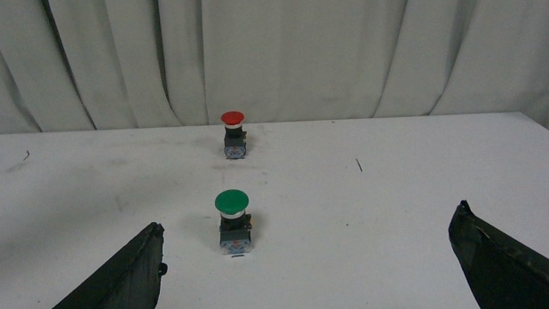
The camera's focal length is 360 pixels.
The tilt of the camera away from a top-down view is 57 degrees.
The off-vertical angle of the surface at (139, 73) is 11 degrees.
